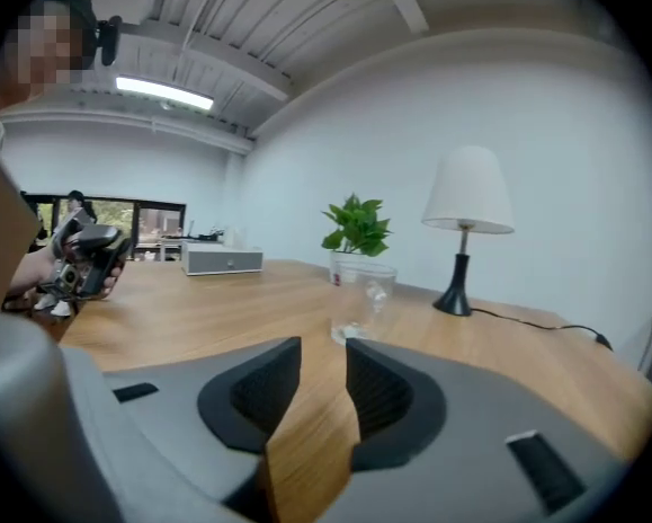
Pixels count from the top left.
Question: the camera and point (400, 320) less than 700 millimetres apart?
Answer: Yes

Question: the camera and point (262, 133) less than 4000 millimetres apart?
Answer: Yes

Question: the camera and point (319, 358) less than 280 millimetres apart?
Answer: Yes

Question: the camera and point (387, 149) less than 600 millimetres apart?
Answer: No

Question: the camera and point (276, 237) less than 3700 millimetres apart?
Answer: Yes

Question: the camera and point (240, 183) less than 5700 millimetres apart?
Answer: Yes

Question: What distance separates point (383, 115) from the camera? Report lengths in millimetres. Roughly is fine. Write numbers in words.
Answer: One thousand fifty-seven millimetres

